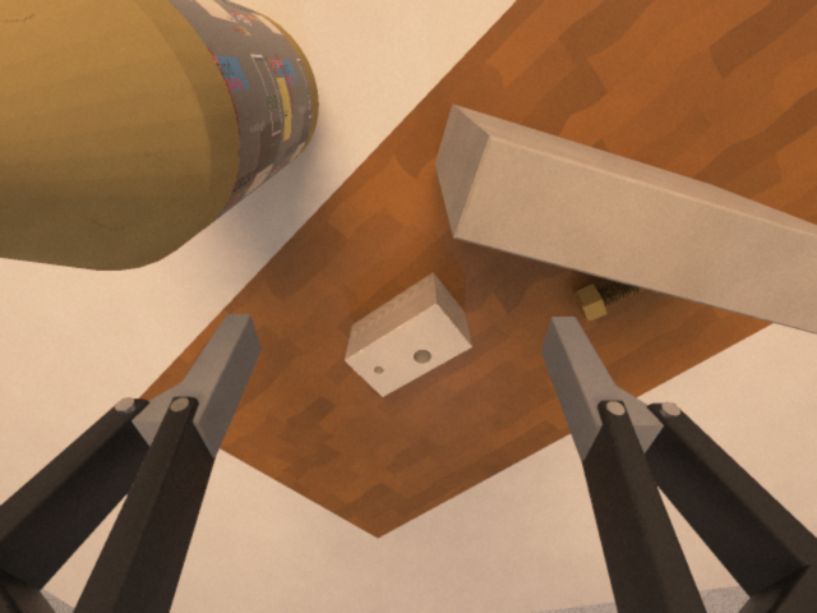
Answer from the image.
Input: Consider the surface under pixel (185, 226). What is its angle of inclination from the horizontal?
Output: 59°
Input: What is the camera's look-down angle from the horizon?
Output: 59°
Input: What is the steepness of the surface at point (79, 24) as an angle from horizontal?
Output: 59°
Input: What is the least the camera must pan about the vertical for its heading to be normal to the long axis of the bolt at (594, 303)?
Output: 28°
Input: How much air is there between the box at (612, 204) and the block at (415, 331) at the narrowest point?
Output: 5.8 cm
